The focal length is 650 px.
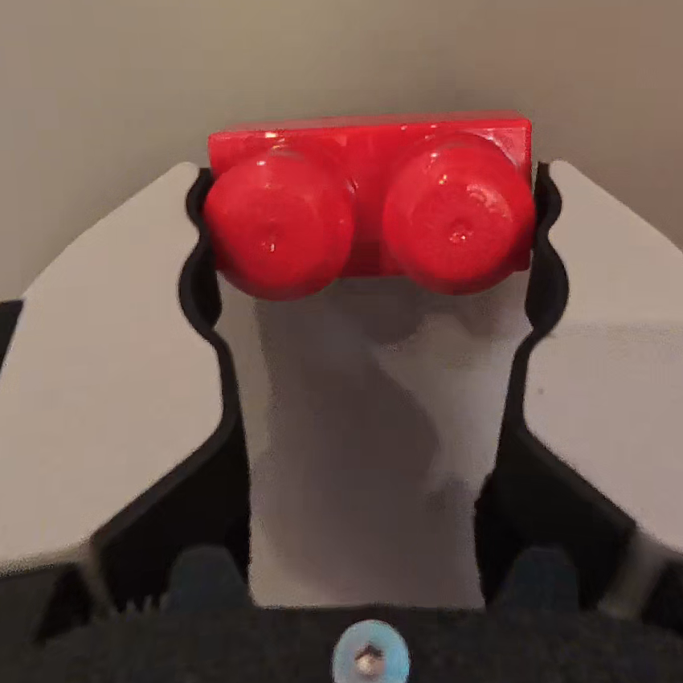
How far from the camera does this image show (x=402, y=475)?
18.8 cm

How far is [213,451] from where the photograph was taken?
0.074m

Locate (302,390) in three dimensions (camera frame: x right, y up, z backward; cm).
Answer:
(-1.0, -1.2, -18.5)

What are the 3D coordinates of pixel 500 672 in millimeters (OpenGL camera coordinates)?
(12, -24, -54)

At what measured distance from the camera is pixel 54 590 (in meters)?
0.065

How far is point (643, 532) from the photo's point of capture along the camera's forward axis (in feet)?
0.212

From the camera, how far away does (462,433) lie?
7.22 inches

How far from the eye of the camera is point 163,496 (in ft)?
0.231

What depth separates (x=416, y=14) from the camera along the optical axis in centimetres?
15.9

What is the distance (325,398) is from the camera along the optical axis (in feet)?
0.608

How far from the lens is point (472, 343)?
17.7 cm

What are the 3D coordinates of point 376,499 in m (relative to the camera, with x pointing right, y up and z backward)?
(0.010, -0.041, -0.190)
